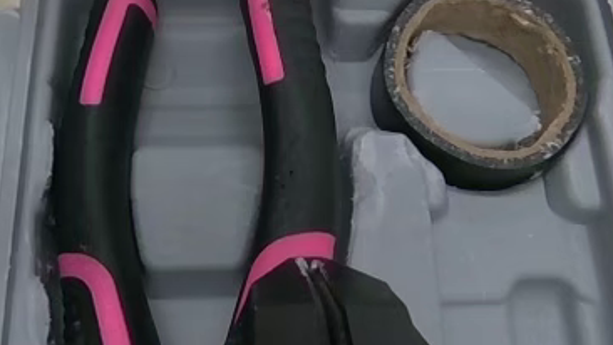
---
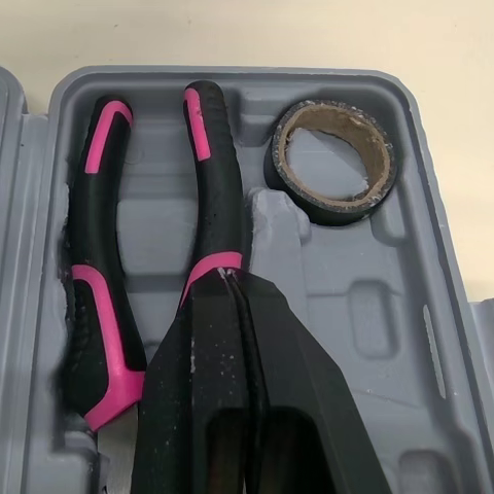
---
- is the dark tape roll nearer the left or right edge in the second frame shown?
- Right.
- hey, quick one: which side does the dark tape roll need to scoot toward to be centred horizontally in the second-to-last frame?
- Left.
